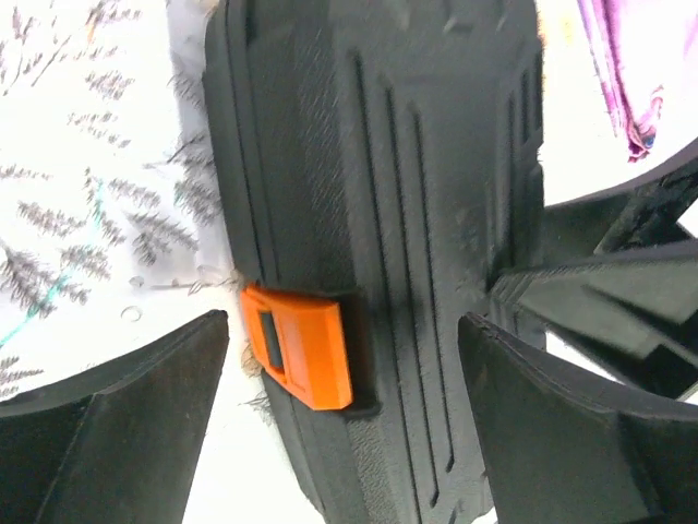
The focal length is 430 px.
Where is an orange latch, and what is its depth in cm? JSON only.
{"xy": [297, 335], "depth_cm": 13.6}
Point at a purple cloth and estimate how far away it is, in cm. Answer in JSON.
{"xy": [640, 38], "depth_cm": 38.9}
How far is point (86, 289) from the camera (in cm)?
13.5
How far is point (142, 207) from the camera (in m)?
0.14
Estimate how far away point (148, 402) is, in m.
0.09
